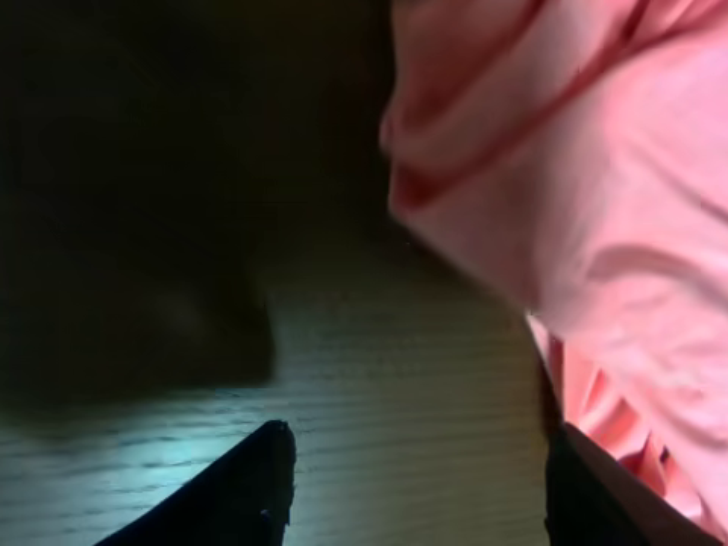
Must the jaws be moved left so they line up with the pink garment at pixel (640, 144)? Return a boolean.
false
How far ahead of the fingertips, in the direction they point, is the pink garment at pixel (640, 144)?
about 2.6 inches
